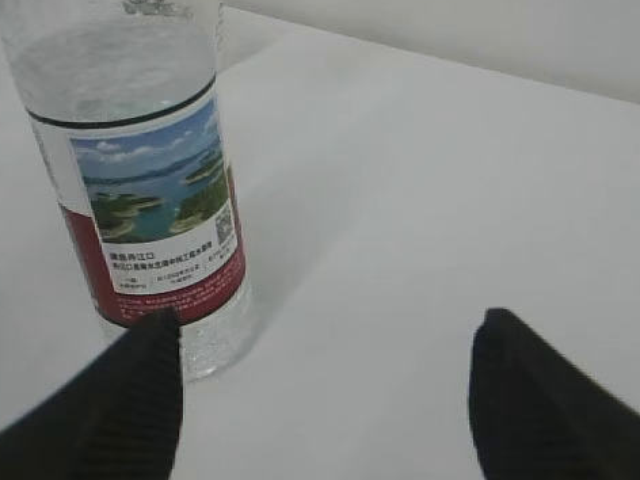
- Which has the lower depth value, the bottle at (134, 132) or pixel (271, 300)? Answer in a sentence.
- The bottle at (134, 132) is nearer.
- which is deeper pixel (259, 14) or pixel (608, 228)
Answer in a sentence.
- Pixel (259, 14) is farther.
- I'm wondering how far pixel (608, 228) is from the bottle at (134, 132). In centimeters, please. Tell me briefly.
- Around 24.8 cm.
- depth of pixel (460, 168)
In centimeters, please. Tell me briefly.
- About 39.1 cm.
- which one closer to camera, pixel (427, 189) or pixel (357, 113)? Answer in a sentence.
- I'd say pixel (427, 189).
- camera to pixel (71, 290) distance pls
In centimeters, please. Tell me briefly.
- 32.8 cm, roughly.
